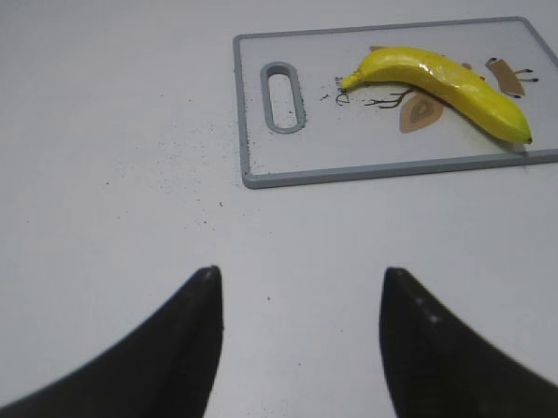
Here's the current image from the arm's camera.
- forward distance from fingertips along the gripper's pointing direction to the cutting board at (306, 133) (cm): 34
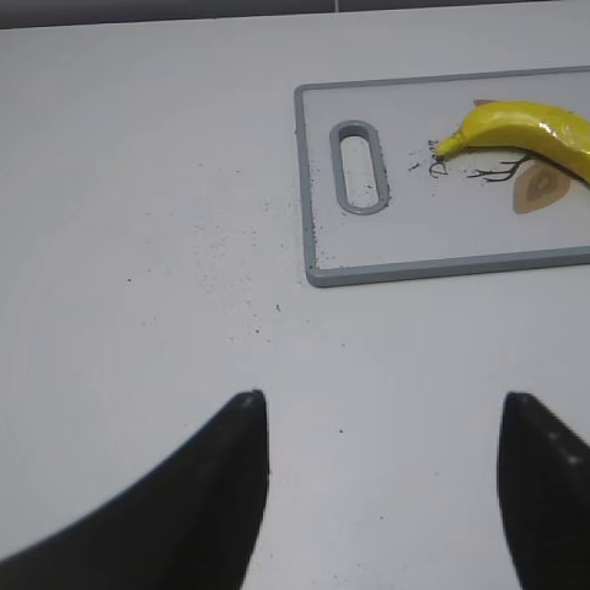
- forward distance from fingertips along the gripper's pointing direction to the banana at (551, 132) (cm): 37
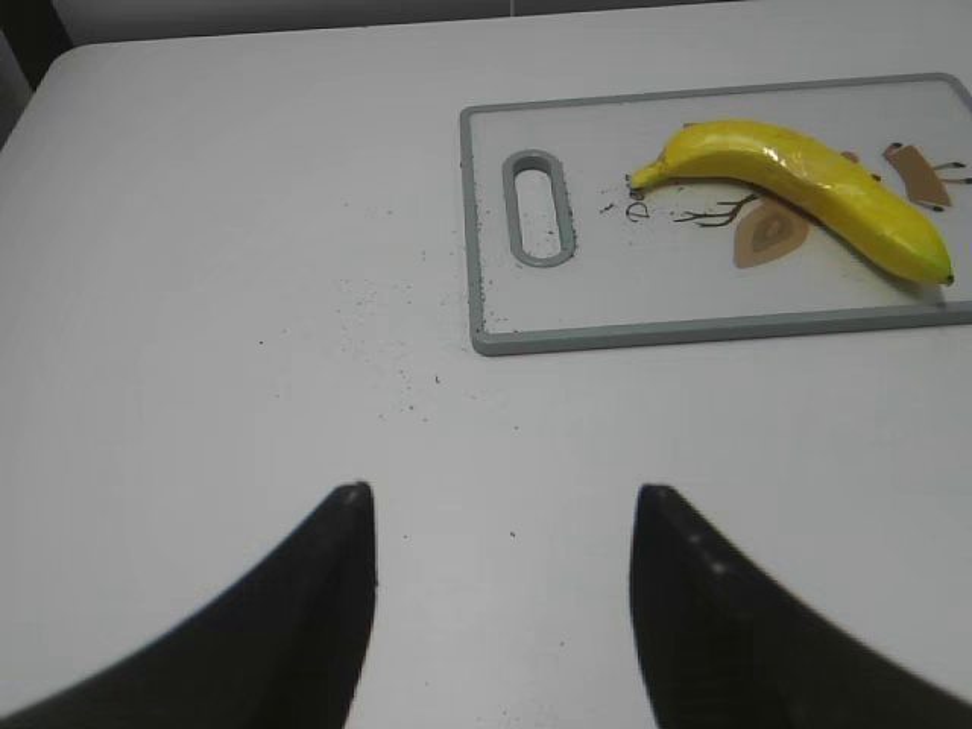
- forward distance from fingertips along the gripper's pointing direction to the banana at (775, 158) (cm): 37
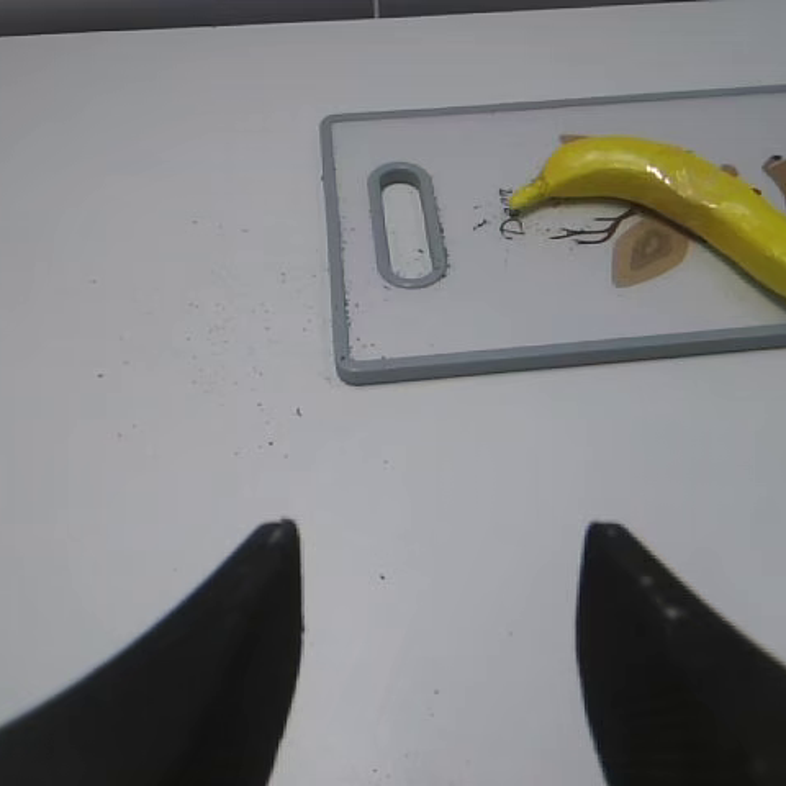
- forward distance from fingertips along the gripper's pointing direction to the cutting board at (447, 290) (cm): 34
